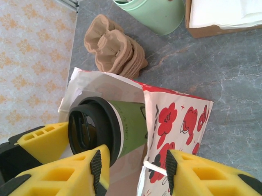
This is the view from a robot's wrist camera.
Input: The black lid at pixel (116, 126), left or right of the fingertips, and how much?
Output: left: 1.8cm
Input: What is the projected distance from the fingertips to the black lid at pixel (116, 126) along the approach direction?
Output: 6.8cm
